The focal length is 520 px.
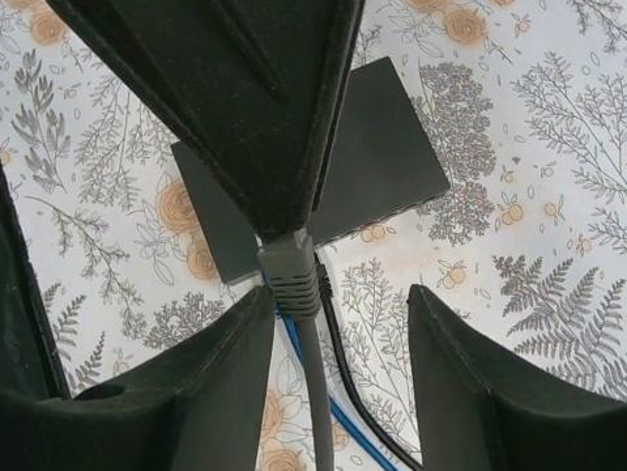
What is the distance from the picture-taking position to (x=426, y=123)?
358mm

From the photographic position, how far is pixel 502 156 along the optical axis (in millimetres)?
351

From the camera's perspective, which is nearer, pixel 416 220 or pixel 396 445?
pixel 396 445

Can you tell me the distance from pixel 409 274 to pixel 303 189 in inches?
9.39

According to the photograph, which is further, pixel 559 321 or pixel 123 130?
pixel 123 130

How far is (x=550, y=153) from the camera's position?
0.349m

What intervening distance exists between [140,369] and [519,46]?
1.192 feet

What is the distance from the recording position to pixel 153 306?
354mm

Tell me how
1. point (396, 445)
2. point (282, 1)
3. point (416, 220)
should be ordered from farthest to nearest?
point (416, 220) > point (396, 445) > point (282, 1)

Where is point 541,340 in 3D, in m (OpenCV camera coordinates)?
(0.151, 0.070, 0.331)

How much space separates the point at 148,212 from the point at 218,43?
0.280m

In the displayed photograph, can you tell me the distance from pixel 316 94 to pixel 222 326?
0.052m

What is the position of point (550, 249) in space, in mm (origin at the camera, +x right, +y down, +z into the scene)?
(161, 9, 339)

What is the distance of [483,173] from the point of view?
35.0 centimetres

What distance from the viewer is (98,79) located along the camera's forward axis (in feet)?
1.251

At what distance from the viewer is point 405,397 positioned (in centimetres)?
33.3

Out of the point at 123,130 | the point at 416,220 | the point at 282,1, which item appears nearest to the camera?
the point at 282,1

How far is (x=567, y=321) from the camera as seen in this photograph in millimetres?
332

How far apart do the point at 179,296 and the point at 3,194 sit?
5.92 inches

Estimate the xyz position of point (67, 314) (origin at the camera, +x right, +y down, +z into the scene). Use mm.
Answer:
(-167, 54, 358)

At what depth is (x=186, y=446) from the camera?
70 mm

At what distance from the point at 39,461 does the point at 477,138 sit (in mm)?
351

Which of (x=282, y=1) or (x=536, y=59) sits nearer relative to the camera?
(x=282, y=1)
